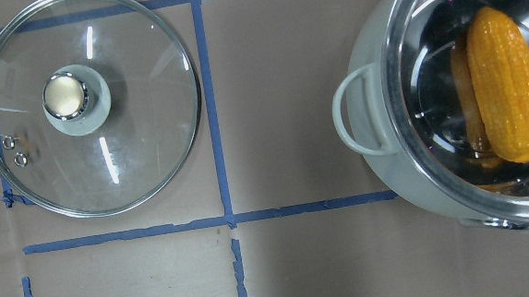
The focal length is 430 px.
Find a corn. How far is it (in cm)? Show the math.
Pixel: (497, 46)
Edges: (498, 11), (498, 155)
Apparent size = 155 - 11 = 144 px
Physical size: about 12.2 cm
Distance from the camera = focal length * physical size / apparent size = 430 * 12.2 / 144 = 36.4 cm
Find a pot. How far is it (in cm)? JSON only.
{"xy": [406, 122], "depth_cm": 31.7}
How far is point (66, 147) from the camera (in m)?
0.46
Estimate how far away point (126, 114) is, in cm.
45.5
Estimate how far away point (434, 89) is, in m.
0.40
